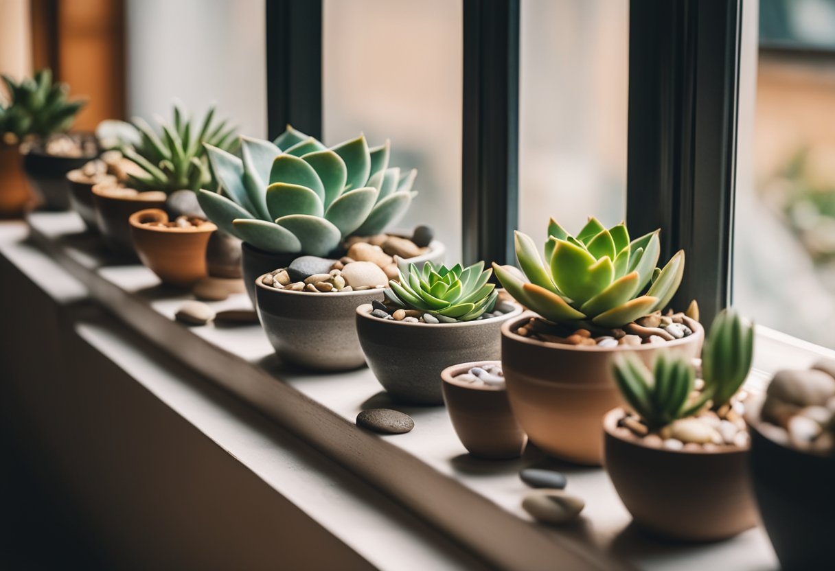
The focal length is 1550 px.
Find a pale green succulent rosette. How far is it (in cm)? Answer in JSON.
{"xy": [305, 193], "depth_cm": 105.4}
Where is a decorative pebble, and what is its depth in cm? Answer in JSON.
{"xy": [552, 506], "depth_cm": 80.3}
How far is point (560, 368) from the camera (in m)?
0.832
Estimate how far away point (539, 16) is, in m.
1.104
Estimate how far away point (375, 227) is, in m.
1.110
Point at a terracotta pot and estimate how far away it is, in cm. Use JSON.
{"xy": [568, 389], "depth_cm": 83.4}
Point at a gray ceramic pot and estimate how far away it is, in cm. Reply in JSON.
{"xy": [425, 351], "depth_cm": 94.1}
